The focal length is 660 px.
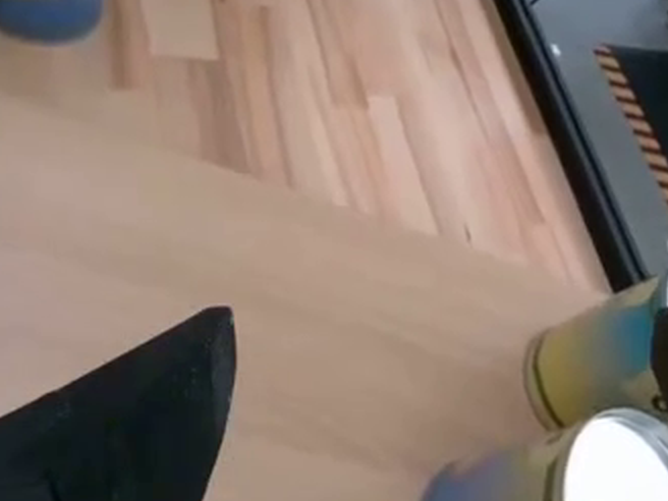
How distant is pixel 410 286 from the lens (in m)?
0.34

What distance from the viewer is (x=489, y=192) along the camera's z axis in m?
0.45

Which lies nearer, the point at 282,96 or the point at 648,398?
the point at 648,398

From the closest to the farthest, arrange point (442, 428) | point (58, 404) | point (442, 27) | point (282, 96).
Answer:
point (58, 404), point (442, 428), point (282, 96), point (442, 27)

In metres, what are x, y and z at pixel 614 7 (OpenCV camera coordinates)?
(0.995, -0.863, 2.219)

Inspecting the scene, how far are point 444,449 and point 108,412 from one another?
0.26 meters

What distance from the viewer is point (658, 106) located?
2041 millimetres

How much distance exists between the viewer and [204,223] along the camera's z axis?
12.30 inches

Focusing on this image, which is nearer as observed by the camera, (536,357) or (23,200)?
(23,200)

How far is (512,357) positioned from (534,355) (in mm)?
12

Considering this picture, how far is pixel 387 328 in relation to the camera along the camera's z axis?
32.5 centimetres

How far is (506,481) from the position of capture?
0.23 metres

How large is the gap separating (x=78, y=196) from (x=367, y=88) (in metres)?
0.22

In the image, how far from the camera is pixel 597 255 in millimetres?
464

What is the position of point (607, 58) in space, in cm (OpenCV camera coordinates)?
(89.5, -62.7, 205.1)

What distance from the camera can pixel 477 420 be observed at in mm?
322

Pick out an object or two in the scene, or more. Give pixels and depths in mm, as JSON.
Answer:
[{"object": "cans", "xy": [622, 499], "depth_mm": 216}]

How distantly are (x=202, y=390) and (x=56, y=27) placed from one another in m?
0.33
